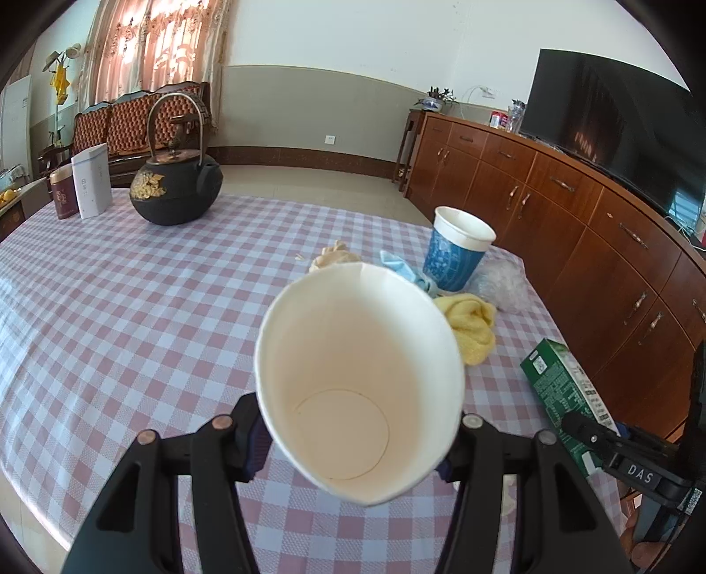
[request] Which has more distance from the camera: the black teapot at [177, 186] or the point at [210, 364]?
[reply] black teapot at [177, 186]
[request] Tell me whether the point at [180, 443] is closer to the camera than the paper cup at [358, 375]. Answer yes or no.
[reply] yes
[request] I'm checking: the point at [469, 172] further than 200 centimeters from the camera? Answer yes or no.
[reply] no
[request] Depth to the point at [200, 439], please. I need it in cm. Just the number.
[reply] 6.6
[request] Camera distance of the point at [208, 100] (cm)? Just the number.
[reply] 163.3
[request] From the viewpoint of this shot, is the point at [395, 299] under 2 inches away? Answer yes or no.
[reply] no
